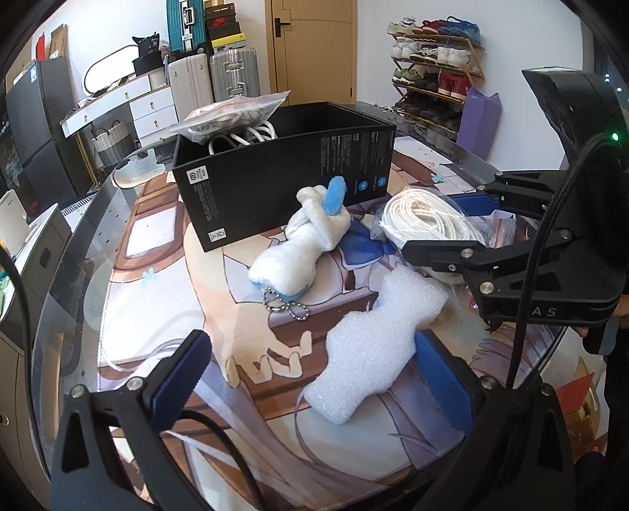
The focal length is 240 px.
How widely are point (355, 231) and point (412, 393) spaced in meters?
0.127

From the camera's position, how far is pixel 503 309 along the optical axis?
0.083 meters

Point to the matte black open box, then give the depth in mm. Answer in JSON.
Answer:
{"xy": [283, 173], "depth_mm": 161}

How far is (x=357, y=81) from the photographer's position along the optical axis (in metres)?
2.005

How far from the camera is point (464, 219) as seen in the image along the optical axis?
0.148 meters

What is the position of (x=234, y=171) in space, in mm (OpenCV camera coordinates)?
(-51, -58, 143)

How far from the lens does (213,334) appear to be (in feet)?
0.425

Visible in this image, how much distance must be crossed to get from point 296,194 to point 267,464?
17.5cm

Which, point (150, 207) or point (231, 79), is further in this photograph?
point (231, 79)

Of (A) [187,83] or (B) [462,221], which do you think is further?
(A) [187,83]

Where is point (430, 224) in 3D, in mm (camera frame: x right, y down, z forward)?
(83, -26, 153)

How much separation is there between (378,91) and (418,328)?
2478 millimetres

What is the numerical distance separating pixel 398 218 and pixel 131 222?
26.6cm

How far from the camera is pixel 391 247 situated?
0.177 meters

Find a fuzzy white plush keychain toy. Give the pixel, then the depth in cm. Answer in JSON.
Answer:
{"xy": [303, 244], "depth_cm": 15.1}

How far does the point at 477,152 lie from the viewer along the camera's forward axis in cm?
109.2

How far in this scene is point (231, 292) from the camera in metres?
0.151

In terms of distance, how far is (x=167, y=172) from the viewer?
0.294 m

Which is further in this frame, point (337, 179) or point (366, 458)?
point (337, 179)
